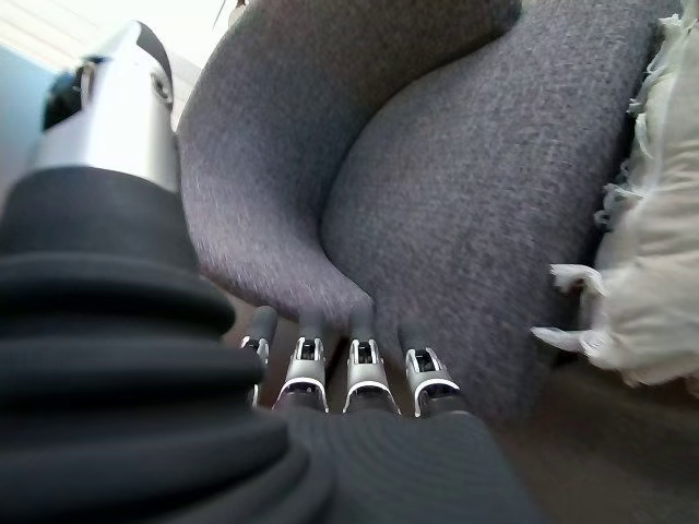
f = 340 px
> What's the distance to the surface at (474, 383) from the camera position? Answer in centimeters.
39.1
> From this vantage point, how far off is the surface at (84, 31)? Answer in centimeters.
128.9
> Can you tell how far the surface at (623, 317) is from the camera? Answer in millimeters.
322
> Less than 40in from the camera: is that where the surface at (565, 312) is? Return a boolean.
True
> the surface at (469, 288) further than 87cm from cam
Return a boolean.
False
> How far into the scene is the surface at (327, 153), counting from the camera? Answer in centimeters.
84.8
